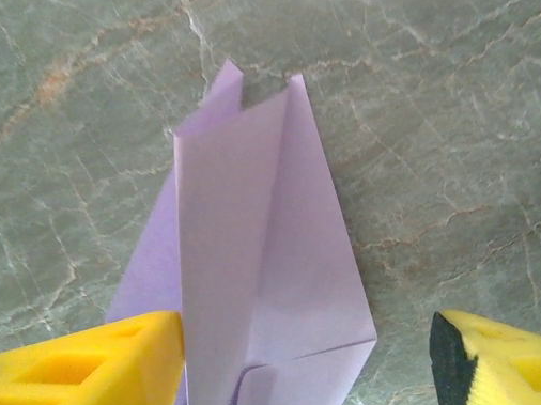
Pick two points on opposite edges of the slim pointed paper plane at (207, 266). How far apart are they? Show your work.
True span ≈ 9.0 cm
Edge pixels: (116, 293), (344, 227)
Span in the image = √((344 − 116)² + (293 − 227)²) = 237 px
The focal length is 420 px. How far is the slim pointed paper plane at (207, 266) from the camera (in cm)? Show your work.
Distance = focal length × true span ÷ span in the image = 420 × 9.0 ÷ 237 = 15.9 cm
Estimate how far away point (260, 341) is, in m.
0.152
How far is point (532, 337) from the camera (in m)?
0.075
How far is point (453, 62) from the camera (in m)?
0.157
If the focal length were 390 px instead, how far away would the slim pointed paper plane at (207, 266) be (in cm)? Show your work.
Distance = focal length × true span ÷ span in the image = 390 × 9.0 ÷ 237 = 14.8 cm
